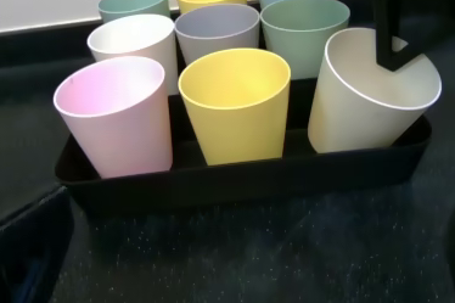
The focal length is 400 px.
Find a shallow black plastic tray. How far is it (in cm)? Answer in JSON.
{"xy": [223, 178], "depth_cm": 27.0}
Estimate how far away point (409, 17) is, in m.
0.239
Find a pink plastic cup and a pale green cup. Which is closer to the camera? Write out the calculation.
Pink plastic cup: at (113, 112), depth ≈ 24.7 cm
Pale green cup: at (304, 20), depth ≈ 36.9 cm
Depths: 24.7 < 36.9
Closer: pink plastic cup
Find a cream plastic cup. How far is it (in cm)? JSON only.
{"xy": [369, 100], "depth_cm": 23.6}
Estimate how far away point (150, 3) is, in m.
0.441
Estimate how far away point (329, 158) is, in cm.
26.2
